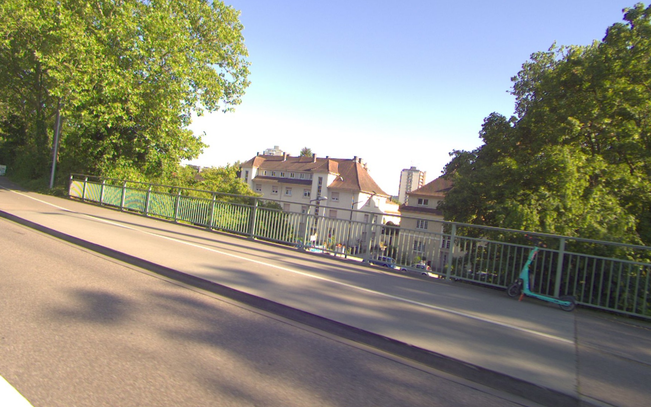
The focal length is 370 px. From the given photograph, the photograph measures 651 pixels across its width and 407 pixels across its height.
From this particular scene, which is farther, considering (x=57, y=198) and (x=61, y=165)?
(x=61, y=165)

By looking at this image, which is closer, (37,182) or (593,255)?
(593,255)

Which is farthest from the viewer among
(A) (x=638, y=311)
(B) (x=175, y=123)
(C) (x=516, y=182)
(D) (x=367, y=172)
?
(D) (x=367, y=172)

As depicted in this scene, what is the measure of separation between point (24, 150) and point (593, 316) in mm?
44407

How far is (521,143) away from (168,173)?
1860 centimetres

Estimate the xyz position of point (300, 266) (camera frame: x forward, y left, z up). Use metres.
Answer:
(8.33, 0.57, -1.35)

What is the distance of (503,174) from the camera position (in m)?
11.8

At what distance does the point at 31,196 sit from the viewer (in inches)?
798

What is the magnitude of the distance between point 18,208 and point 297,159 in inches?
2402

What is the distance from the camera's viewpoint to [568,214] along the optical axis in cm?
800

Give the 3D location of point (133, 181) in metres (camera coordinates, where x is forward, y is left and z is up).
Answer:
(19.33, 9.92, 1.07)

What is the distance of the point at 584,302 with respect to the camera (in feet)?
23.4

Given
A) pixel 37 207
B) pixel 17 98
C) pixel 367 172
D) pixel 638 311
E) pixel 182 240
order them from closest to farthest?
pixel 638 311, pixel 182 240, pixel 37 207, pixel 17 98, pixel 367 172

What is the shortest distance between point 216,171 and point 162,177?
10.7 ft

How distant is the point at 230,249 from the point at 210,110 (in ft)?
53.5

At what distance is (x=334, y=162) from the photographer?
6867cm

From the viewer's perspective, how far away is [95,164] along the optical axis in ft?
66.9

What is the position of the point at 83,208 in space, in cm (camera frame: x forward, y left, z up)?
(1639, 1058, -19)

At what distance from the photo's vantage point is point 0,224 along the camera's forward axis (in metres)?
10.3

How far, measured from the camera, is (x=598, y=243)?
6915 millimetres

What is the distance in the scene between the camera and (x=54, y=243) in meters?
8.50

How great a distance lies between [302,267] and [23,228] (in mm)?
7940

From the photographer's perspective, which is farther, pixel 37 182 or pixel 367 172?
pixel 367 172
